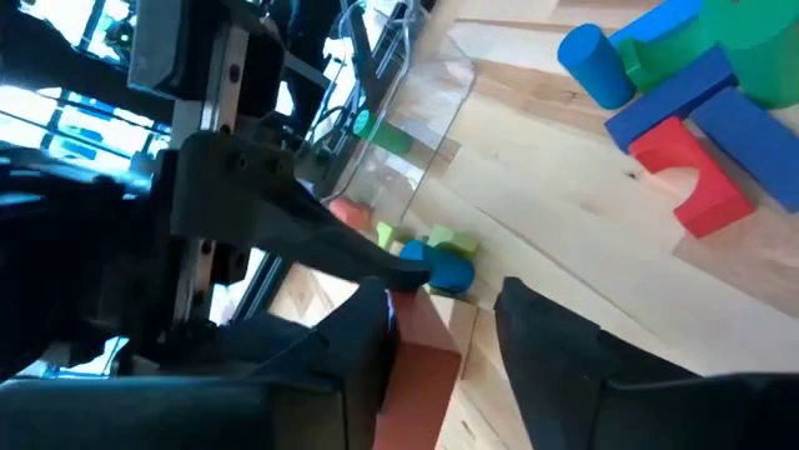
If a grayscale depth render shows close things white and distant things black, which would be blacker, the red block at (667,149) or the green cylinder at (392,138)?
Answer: the green cylinder
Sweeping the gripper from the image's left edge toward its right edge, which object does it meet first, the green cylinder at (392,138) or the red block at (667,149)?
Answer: the green cylinder
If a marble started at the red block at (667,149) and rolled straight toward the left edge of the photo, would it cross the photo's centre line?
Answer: yes
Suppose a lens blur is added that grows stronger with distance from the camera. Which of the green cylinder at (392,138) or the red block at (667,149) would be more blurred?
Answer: the green cylinder
